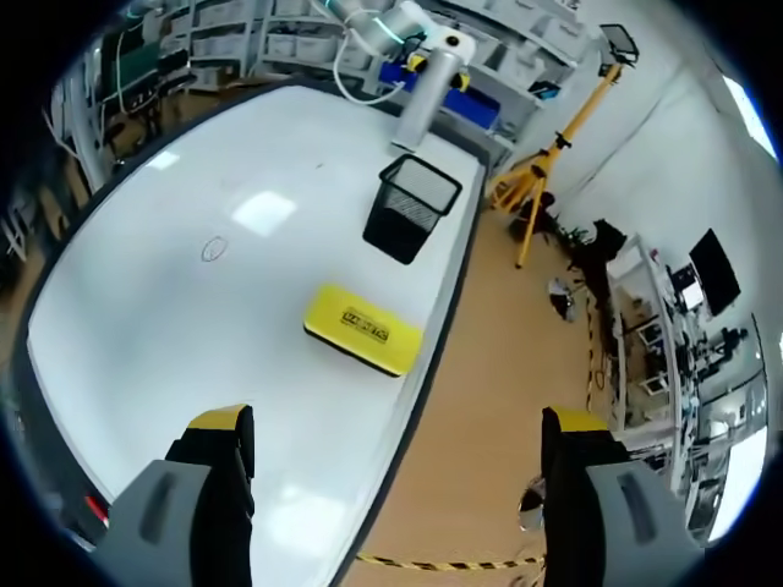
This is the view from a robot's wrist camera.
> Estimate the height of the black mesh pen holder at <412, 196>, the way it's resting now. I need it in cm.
9.5 cm.
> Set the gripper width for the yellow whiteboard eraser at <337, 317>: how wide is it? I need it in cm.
5.1 cm.
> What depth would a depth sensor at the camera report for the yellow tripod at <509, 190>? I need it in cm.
174.2 cm.
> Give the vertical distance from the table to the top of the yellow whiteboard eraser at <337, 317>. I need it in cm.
2.8 cm.
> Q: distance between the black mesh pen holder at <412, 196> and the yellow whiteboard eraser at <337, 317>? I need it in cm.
13.8 cm.
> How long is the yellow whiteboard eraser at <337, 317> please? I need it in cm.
11.0 cm.
